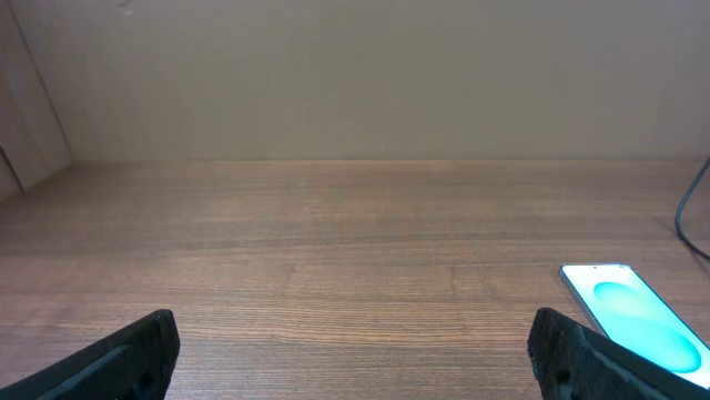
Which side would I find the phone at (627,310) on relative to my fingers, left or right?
Right
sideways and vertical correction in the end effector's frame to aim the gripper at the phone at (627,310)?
Right: 10in and down: 6in
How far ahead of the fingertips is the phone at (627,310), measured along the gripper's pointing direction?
7in
